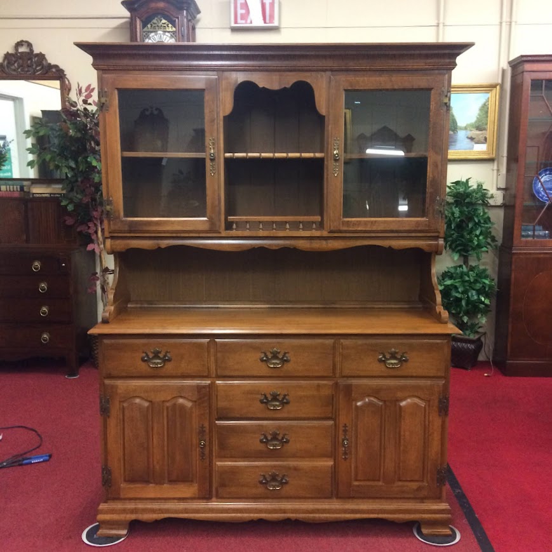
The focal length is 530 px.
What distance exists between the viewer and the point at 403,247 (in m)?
2.10

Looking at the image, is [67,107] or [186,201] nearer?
[186,201]

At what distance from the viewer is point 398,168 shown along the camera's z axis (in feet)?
6.95

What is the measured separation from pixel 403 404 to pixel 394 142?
3.31 feet

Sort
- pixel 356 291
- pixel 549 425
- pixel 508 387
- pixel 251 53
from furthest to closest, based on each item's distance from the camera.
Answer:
pixel 508 387 → pixel 549 425 → pixel 356 291 → pixel 251 53

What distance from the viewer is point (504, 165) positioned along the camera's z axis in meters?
3.77

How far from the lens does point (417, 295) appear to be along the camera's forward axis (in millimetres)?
2361

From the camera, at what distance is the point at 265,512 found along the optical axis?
204 cm

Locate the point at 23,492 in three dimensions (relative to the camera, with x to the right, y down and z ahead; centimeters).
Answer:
(-111, 95, 235)

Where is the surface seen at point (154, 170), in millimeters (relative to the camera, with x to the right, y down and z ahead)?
(-483, -418, 2117)

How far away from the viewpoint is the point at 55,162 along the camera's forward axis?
3422 mm

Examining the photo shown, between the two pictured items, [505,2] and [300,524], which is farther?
[505,2]

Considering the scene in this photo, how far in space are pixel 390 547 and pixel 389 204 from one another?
4.25 feet

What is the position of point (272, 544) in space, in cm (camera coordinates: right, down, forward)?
(-1, 100, 199)

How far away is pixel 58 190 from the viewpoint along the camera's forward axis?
3.83m

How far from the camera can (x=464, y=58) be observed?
366cm

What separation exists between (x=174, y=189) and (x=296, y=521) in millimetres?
1411

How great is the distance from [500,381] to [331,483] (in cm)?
207

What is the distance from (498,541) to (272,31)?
3.23 meters

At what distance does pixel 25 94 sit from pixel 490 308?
3.62m

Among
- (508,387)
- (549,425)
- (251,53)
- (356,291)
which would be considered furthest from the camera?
(508,387)

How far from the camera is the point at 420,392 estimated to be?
2.00m

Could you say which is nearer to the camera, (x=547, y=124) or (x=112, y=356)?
(x=112, y=356)
